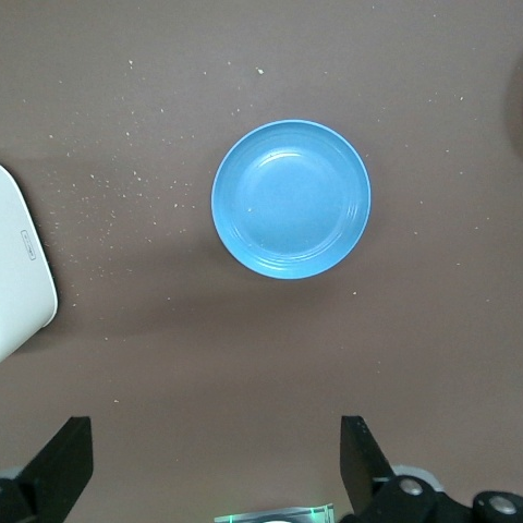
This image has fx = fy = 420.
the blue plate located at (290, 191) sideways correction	right 7cm
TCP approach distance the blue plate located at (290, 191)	39cm
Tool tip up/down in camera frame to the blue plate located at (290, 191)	up
